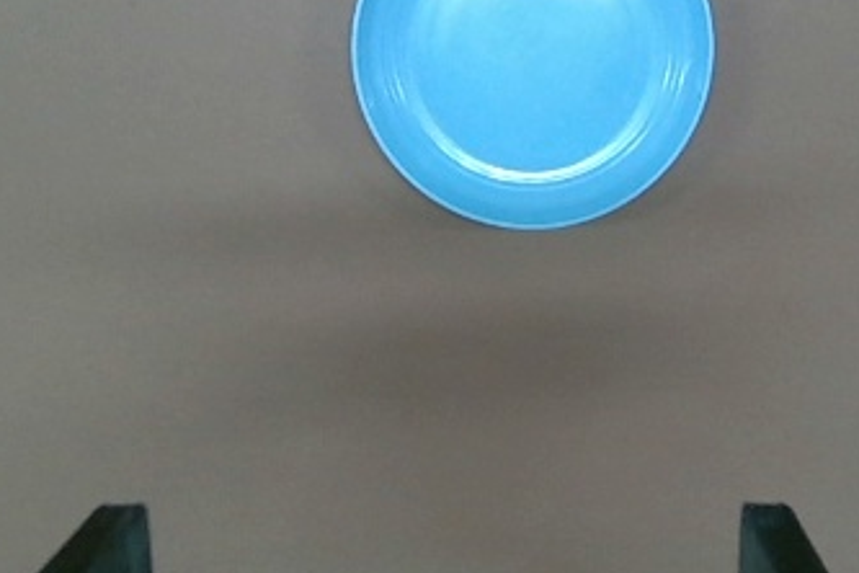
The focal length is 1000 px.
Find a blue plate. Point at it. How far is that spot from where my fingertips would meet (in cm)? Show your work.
Where the fingertips would meet: pixel (448, 526), depth ≈ 16.4 cm
Blue plate: pixel (535, 34), depth ≈ 56.3 cm
Forward = object depth - fingertip depth = 56.3 - 16.4 = 39.9 cm
Right of the fingertips ≈ 2.4 cm
Down from the fingertips ≈ -12.6 cm
Total distance = √(forward² + right² + down²) = √(39.9² + 2.4² + (-12.6)²) = 41.9 cm
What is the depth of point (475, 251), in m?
0.590
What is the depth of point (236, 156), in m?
0.579
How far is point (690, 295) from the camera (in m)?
0.597
